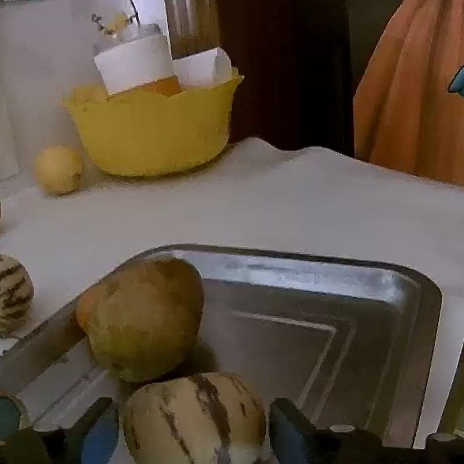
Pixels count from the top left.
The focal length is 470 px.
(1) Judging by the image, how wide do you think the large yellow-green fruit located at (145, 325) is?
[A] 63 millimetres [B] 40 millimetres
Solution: [A] 63 millimetres
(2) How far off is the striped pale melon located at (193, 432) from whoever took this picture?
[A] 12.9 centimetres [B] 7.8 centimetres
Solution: [A] 12.9 centimetres
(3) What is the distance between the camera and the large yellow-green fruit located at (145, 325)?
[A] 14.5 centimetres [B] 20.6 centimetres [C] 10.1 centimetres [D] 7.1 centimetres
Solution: [B] 20.6 centimetres
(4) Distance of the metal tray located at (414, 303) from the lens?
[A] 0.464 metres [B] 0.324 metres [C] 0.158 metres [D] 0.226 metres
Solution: [D] 0.226 metres
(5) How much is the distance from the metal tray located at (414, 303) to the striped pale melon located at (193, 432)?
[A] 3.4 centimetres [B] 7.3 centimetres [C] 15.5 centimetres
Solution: [C] 15.5 centimetres
